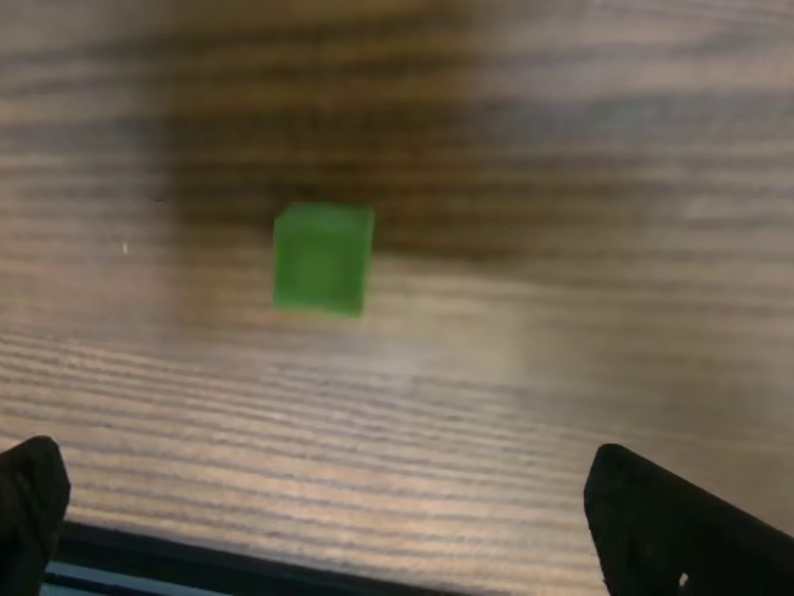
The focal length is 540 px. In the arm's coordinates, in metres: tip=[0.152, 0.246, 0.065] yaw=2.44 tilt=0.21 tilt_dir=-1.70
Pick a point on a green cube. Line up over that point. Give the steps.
Green cube: at (323, 232)
Going straight down, the gripper lands at: (357, 318)
Offset right in the image ≈ -0.009 m
Offset up in the image ≈ 0.033 m
Image right, in the arm's axes = (cos(yaw), sin(yaw)) = (cos(2.44), sin(2.44)) = (-0.764, 0.645)
Image up, in the arm's axes = (-sin(yaw), cos(yaw)) = (-0.645, -0.764)
Move = offset right × image right + offset up × image up = -0.009 × (-0.764, 0.645) + 0.033 × (-0.645, -0.764) = (-0.014, -0.031) m
Target = tip + move = (0.152, 0.246) + (-0.014, -0.031) = (0.138, 0.215) m
Distance to move = √((-0.014)² + (-0.031)²) = 0.034 m
Lined up before moving (within 0.02 m)? 0.034 ≥ 0.02, so no
